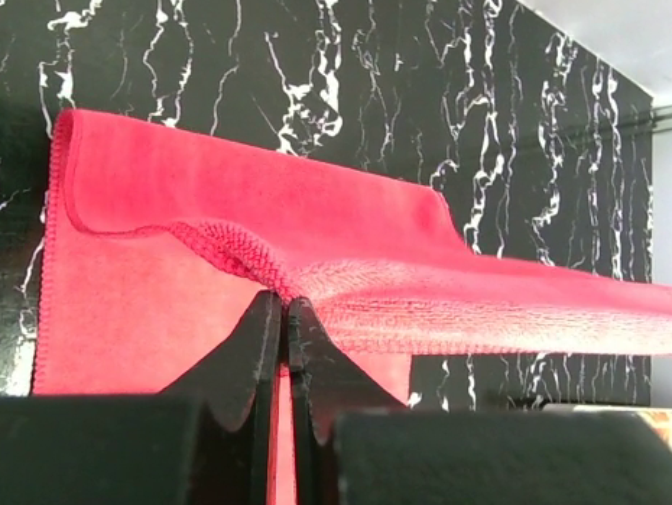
what is distance between the surface at <383, 44> and the surface at <414, 113>
No need to be exact. Use a full sentence.
From the surface at <383, 44> to the surface at <414, 113> it is 6 centimeters.
What's the distance to the surface at <221, 348> from the camera position? No need to be exact. Use a full sentence.
From where the picture was taken, the surface at <221, 348> is about 10 centimeters away.
How much is the distance from the surface at <188, 300> to the surface at <372, 297>? No need to be exact. Reply in plain English.
Straight-line distance, the surface at <188, 300> to the surface at <372, 297>: 21 centimeters.
From where this photo was taken, how far away is the surface at <373, 155>? No need to be exact. Use a full sentence.
Along the camera's viewing axis, the surface at <373, 155> is 46 centimeters out.
Is the surface at <414, 113> further away from the camera than the surface at <188, 300>? Write 1 for yes and 0 for no.
1
How far is the surface at <383, 44> from where the picture was taken? No need to be exact. Tell me briefly.
The depth at the surface at <383, 44> is 47 centimeters.
